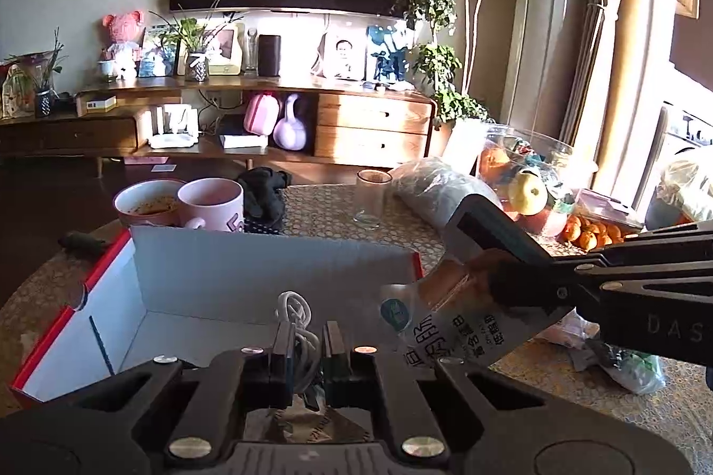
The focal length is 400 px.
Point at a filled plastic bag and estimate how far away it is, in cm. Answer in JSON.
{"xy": [438, 190], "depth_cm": 59.6}
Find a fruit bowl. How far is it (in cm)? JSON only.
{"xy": [529, 186], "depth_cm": 56.7}
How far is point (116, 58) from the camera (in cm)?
174.5
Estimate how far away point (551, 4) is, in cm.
128.4
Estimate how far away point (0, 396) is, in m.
0.283
